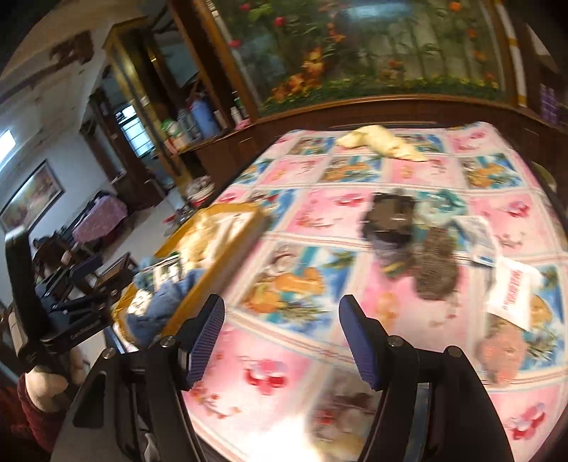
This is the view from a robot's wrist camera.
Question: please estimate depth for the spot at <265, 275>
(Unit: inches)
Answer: 11.9 in.

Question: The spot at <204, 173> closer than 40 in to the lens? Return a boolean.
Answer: False

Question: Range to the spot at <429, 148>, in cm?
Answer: 39.3 cm.

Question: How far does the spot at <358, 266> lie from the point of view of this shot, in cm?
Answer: 25.7 cm.

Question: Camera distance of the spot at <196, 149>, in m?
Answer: 1.694 m.

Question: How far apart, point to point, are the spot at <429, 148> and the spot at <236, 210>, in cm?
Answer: 45.7 cm.

